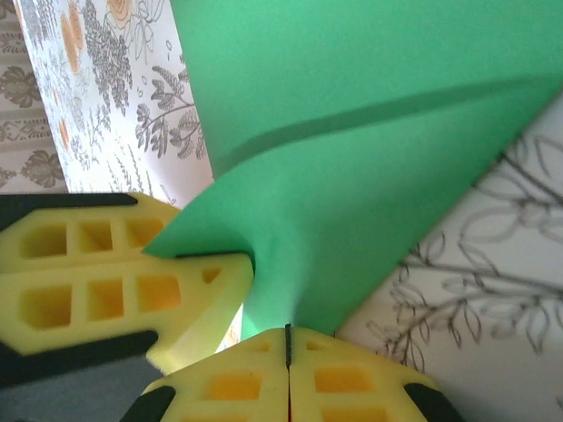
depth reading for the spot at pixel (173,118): 13.4 centimeters.
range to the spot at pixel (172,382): 6.4 centimeters.
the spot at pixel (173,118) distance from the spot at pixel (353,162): 9.4 centimeters.
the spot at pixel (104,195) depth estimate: 10.2 centimeters.
